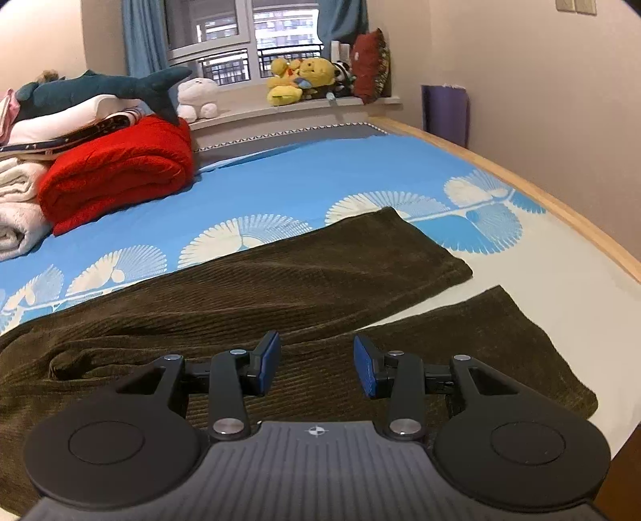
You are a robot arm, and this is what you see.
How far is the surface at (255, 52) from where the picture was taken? 172.7 centimetres.
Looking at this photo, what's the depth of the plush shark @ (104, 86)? 72.7 centimetres.
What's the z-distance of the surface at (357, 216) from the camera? 57.1 centimetres.
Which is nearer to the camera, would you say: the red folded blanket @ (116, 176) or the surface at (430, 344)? The surface at (430, 344).
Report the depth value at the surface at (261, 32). 163.9 centimetres.
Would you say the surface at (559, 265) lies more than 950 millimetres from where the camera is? No.
